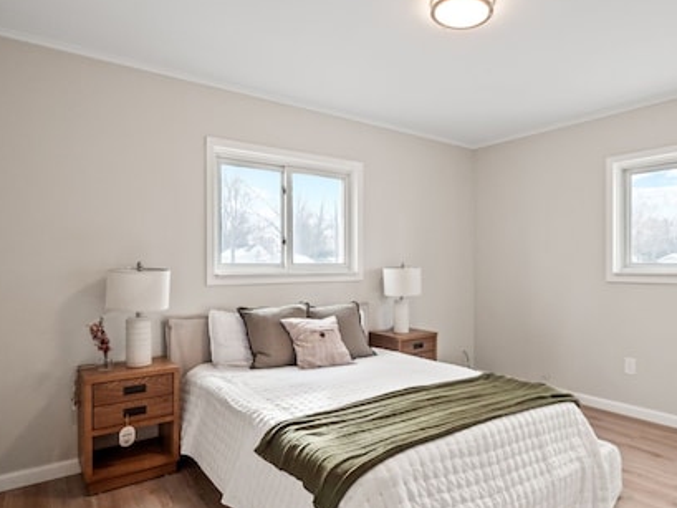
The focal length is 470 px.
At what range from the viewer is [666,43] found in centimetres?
253

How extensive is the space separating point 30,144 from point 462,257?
11.9 feet

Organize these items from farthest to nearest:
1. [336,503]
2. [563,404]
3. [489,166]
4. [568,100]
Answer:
[489,166] → [568,100] → [563,404] → [336,503]

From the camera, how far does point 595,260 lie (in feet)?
12.3

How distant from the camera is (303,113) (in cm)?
387

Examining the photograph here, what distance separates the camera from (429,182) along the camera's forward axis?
4584mm

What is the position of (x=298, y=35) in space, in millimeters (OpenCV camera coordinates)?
(-200, -1207, 2709)

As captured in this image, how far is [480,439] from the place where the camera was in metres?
1.83

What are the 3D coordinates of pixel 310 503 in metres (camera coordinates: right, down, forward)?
(-0.09, 0.88, 1.68)

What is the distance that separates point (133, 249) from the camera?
10.4 feet

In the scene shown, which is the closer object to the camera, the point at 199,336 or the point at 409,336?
the point at 199,336

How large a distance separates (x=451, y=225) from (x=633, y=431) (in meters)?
2.43

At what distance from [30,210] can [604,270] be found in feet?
13.1

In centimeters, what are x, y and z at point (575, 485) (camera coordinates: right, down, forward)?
(109, 107, 203)

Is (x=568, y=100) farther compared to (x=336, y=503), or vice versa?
(x=568, y=100)

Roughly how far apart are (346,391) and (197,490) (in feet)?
3.29

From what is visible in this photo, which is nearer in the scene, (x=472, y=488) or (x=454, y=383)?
(x=472, y=488)

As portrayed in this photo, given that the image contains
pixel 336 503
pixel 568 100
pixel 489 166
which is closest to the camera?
pixel 336 503

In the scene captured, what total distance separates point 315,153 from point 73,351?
2.15m

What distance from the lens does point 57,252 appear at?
2952 mm

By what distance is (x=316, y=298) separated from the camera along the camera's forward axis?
3887 millimetres

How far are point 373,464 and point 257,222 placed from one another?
248cm

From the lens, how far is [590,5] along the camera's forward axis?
2208 millimetres
